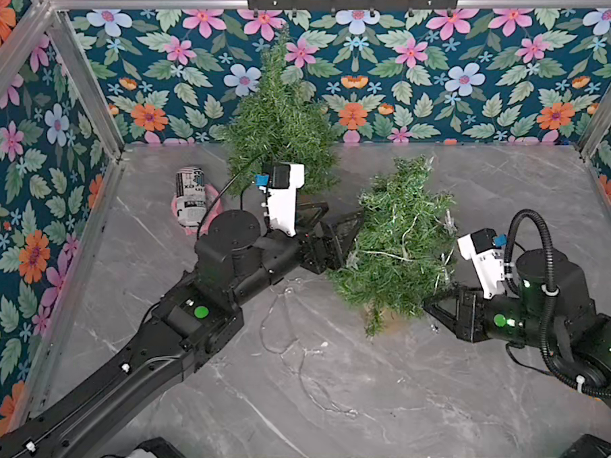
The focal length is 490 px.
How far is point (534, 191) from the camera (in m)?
1.150
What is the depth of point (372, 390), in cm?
86.6
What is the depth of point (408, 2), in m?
0.935
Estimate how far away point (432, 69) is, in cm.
110.4
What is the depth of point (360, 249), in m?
0.707
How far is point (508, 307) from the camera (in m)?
0.624
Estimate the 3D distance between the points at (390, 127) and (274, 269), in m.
0.705
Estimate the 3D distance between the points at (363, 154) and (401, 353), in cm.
51.1
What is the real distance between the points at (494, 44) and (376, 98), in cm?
28.1
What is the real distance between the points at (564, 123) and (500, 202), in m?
0.294
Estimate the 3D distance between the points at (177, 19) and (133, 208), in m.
0.421
